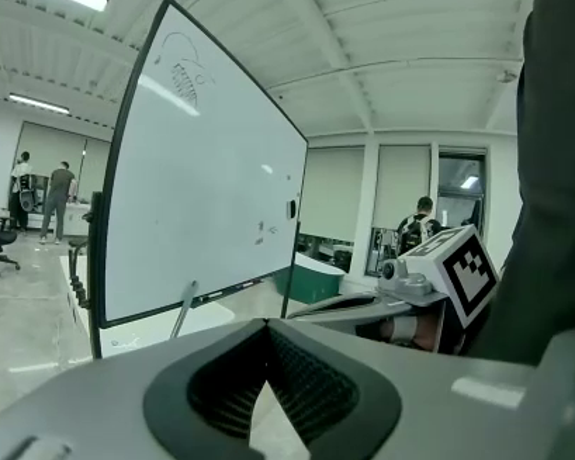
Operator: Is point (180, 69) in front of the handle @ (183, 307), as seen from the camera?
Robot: yes
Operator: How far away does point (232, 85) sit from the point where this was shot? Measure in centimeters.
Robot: 64.9 centimeters
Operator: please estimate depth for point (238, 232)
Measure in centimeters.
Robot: 83.9 centimeters
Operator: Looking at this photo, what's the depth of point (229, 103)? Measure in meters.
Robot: 0.656 meters
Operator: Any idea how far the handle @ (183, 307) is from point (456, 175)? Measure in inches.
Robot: 153.1 inches
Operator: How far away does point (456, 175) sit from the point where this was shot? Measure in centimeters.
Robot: 284.6 centimeters
